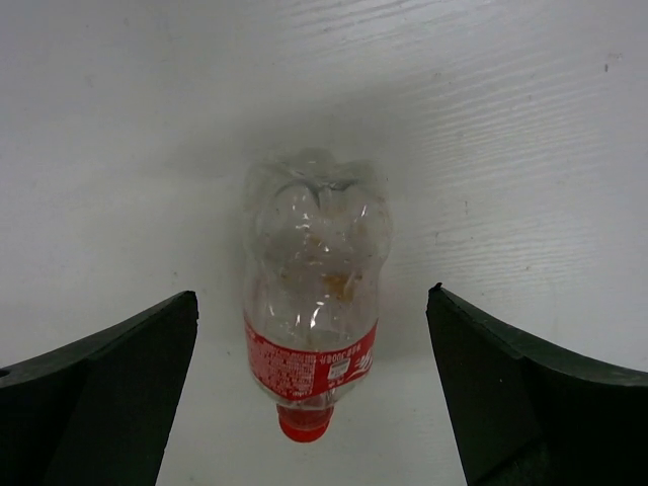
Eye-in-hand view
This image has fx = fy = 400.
1. Give me the position of the bottle, taking the gripper's closed fingertip point as the reference, in m along the camera axes (x right, y down, z forward).
[0.002, -0.031, -0.005]
